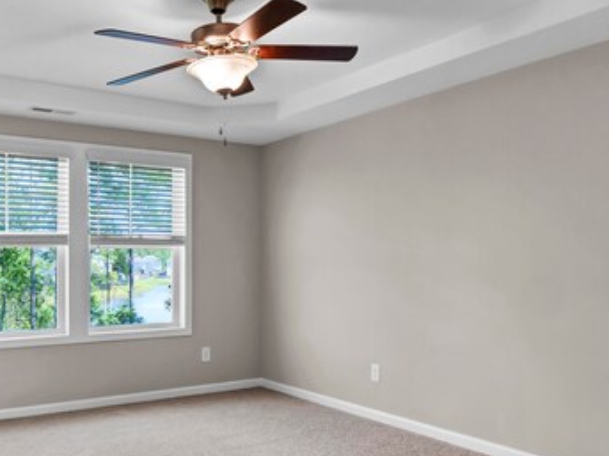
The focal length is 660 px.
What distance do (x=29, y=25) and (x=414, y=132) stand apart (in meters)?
2.62

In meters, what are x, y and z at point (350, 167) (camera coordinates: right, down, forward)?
(0.35, -0.47, 5.31)

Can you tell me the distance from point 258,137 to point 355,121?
3.36 ft

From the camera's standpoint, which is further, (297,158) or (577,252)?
(297,158)

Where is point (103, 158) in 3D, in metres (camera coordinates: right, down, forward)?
(-1.66, -0.57, 5.36)

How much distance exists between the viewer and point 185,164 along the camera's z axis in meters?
5.81

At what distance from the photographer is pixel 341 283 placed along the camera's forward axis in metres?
5.35

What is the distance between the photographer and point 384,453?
4114 mm

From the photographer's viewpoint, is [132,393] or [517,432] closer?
[517,432]

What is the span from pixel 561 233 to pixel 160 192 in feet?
10.8

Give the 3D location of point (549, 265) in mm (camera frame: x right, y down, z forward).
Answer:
(1380, 220, 3917)

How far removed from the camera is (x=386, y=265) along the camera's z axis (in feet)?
16.3

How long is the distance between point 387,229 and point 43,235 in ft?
8.69

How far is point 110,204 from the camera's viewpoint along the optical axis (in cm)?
542

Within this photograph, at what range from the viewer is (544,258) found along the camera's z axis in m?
3.94

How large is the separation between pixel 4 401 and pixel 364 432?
2697 millimetres

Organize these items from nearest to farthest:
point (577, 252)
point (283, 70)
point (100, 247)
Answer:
point (577, 252) < point (283, 70) < point (100, 247)

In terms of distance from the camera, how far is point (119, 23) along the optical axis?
11.8ft

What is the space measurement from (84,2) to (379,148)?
249 centimetres

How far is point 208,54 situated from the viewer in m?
3.27

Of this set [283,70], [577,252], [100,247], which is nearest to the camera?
[577,252]

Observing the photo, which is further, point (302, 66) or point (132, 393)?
point (132, 393)

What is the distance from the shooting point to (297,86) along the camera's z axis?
4929 millimetres
